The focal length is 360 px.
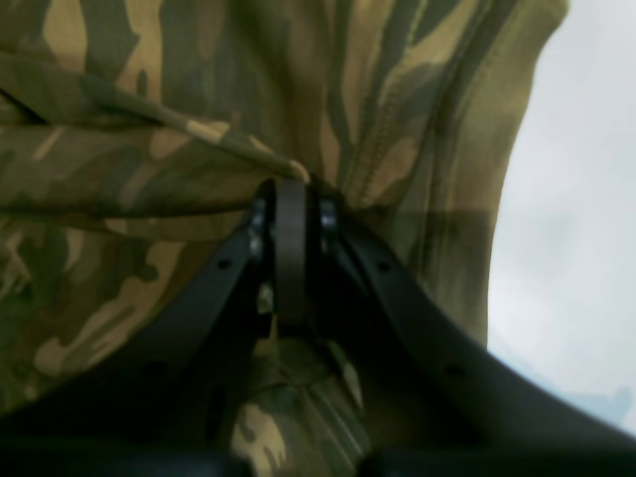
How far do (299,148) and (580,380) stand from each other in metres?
0.128

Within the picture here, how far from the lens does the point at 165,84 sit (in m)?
0.113

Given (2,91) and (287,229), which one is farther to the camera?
(2,91)

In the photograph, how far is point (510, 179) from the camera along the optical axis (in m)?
0.118

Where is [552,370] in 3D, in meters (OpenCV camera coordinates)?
(0.083, 0.047, 0.133)

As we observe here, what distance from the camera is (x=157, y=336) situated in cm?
6.2

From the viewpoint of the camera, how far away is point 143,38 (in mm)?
110

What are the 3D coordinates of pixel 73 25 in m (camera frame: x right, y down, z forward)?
(-0.079, -0.069, 0.113)

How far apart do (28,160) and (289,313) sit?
0.363ft

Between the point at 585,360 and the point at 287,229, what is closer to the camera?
the point at 287,229

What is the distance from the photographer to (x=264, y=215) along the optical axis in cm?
9.7

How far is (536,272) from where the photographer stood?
12.4 cm

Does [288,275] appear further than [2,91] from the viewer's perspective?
No

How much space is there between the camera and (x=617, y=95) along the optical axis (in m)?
0.108

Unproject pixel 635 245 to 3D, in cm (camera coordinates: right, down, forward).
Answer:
(10.0, 0.2, 11.8)

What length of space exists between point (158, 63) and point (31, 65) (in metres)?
0.045

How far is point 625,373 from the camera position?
0.129 metres

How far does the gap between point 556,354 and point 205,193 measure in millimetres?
134

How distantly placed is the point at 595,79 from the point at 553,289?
0.065 m

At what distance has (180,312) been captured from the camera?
6.8 centimetres

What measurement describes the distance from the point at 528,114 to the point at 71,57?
146mm
